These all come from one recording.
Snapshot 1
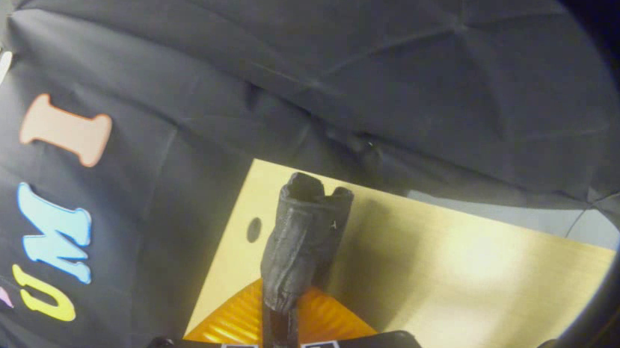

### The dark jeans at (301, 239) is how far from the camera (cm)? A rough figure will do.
Approximately 11 cm.

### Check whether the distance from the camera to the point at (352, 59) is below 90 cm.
yes

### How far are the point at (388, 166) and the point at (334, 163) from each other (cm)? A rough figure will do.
Close to 20 cm.

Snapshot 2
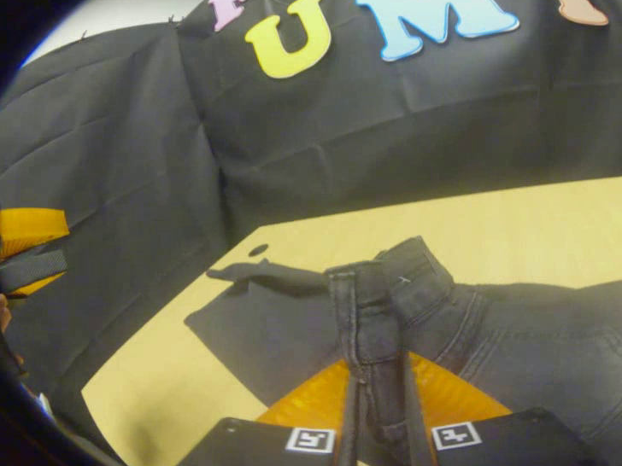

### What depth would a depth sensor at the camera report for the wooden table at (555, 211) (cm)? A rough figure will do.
Roughly 30 cm.

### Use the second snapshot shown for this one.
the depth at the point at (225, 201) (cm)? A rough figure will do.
It's about 116 cm away.

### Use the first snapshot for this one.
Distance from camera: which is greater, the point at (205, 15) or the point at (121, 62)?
The point at (121, 62), by depth.

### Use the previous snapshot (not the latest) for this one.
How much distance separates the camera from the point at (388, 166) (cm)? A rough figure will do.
I'd estimate 81 cm.

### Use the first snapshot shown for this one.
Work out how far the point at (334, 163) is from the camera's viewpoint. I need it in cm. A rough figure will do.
87 cm from the camera.

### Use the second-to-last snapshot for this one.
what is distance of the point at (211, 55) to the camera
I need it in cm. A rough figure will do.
The point at (211, 55) sits about 53 cm away.

